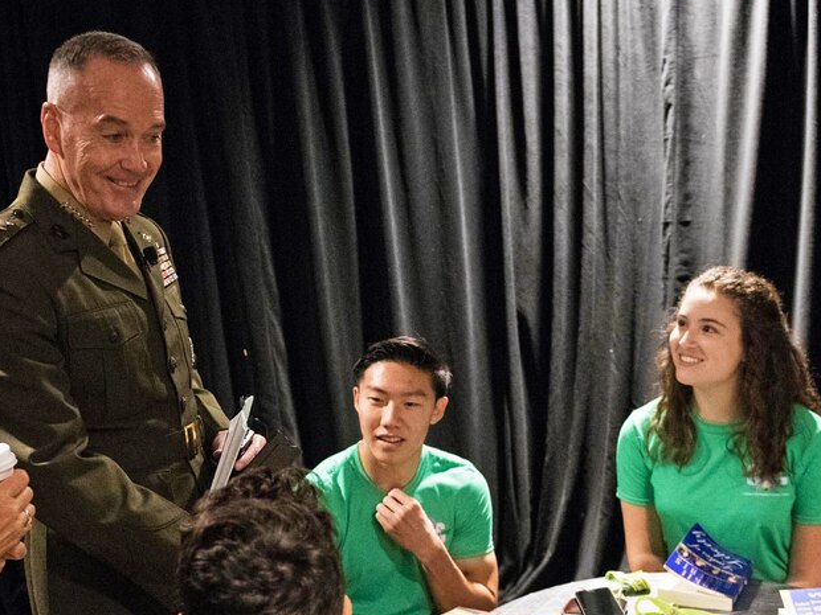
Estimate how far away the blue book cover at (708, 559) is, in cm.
217.6
